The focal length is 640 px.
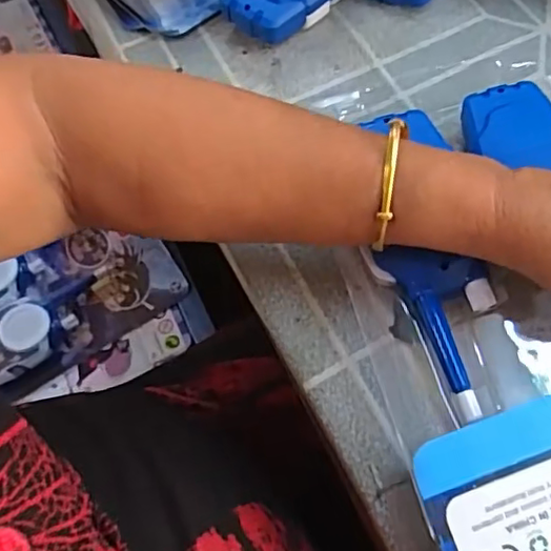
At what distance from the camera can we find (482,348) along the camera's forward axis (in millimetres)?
329

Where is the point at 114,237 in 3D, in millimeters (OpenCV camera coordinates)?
(-169, -43, 707)

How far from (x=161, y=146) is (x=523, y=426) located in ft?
0.66

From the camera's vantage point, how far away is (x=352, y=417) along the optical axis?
322 millimetres

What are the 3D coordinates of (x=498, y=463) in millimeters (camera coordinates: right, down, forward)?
(97, 81, 275)

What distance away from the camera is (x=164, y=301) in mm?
681

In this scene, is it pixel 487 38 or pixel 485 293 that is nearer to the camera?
pixel 485 293

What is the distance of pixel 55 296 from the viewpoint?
2.214 ft

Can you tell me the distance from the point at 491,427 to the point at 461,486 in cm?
2.9

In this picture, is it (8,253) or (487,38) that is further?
(487,38)

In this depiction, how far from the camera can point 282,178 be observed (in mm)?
279

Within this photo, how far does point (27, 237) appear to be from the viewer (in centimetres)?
30.3

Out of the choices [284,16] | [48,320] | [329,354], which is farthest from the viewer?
[48,320]

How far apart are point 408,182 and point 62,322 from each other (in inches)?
18.96

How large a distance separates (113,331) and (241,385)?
266 millimetres

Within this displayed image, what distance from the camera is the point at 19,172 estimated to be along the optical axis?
27.6 cm

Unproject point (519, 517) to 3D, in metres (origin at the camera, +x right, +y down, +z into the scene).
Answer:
(0.102, 0.101, 0.266)

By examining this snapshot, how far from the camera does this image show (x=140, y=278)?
2.292 ft

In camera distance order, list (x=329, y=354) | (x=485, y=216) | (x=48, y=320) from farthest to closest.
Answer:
(x=48, y=320) > (x=329, y=354) > (x=485, y=216)

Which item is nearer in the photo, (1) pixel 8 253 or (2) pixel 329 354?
(1) pixel 8 253

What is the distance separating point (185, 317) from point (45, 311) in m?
0.13

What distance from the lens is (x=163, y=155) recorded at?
0.912 feet

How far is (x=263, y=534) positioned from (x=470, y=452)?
0.10 meters
